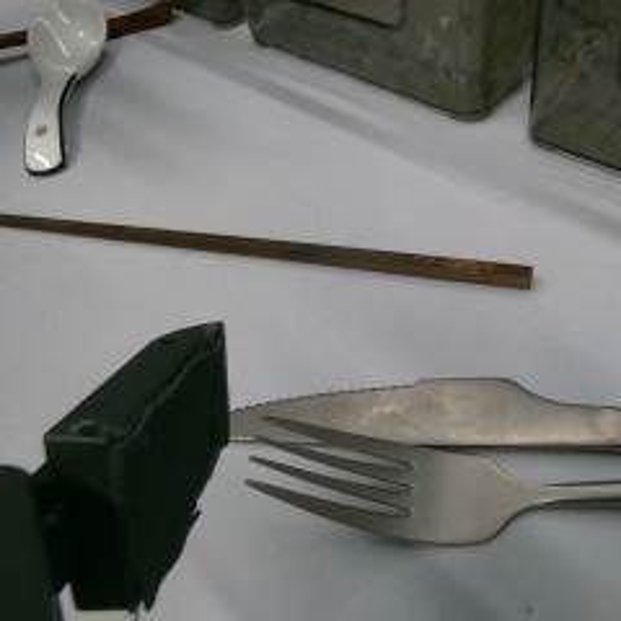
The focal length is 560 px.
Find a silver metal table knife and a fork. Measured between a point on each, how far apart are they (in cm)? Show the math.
Silver metal table knife: at (472, 410), depth ≈ 15.0 cm
Fork: at (454, 498), depth ≈ 13.6 cm
Difference in the image plane ≈ 2.0 cm
Depth difference = 15.0 - 13.6 = 1.4 cm
Total distance = sqrt(difference in the image plane^2 + depth difference^2) = sqrt(2.0^2 + 1.4^2) = 2.4 cm
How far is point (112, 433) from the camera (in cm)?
6.2
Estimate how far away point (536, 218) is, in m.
0.19
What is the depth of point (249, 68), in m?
0.28
